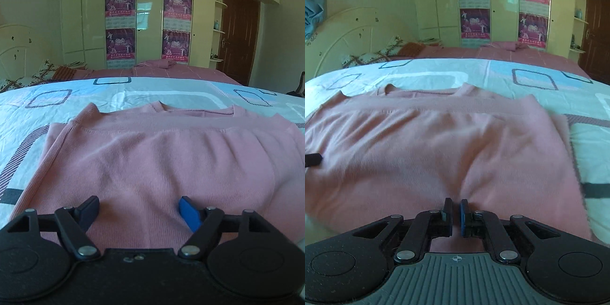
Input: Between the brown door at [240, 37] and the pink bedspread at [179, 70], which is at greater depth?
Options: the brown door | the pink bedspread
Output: the brown door
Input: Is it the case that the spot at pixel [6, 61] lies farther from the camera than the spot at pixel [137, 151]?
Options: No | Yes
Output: Yes
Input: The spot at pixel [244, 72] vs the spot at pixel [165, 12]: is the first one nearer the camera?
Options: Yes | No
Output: No
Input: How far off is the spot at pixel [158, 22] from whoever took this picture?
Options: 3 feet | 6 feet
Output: 6 feet
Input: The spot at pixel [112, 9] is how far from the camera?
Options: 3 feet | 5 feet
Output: 5 feet
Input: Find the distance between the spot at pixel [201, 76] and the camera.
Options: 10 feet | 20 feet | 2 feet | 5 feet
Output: 5 feet
